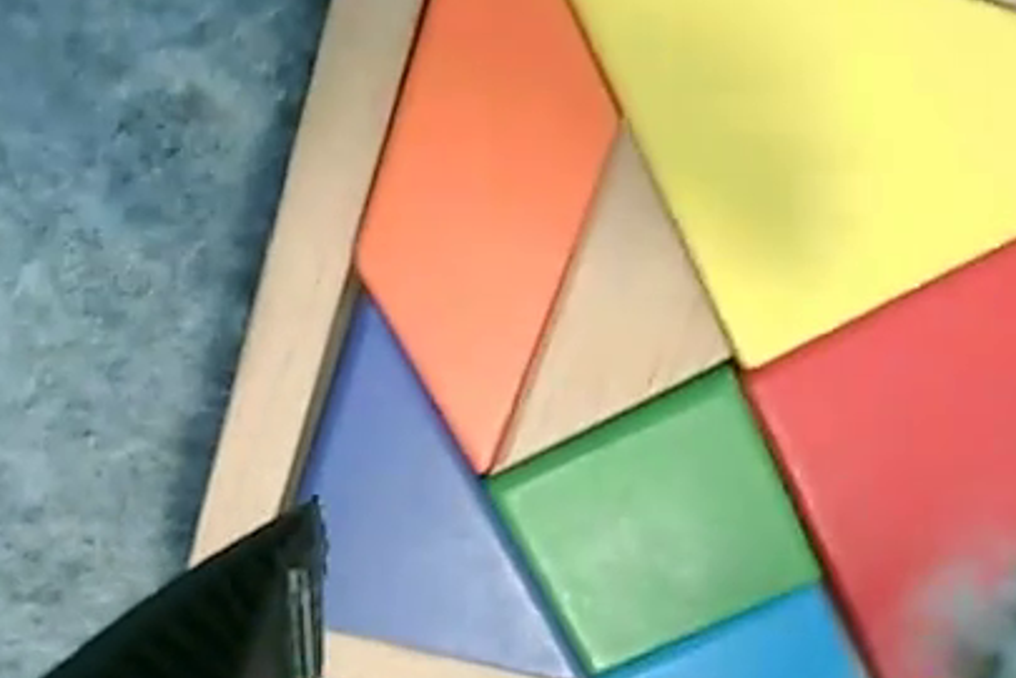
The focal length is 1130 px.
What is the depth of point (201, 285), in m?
0.150
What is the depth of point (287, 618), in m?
0.121
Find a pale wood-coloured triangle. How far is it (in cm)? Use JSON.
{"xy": [630, 312], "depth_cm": 14.3}
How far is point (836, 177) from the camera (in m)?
0.138
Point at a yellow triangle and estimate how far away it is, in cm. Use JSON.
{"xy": [806, 99], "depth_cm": 13.4}
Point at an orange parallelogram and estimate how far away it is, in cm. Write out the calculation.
Position in the image: (490, 197)
Opposite edges: (389, 128), (597, 188)
Size in pixels = sqrt((597 - 389)^2 + (188 - 128)^2) = 216 px
True size ≈ 2.6 cm
Distance from the camera = focal length * true size / size in pixels = 1130 * 2.6 / 216 = 13.6 cm
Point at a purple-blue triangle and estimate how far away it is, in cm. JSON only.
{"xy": [412, 538], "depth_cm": 15.5}
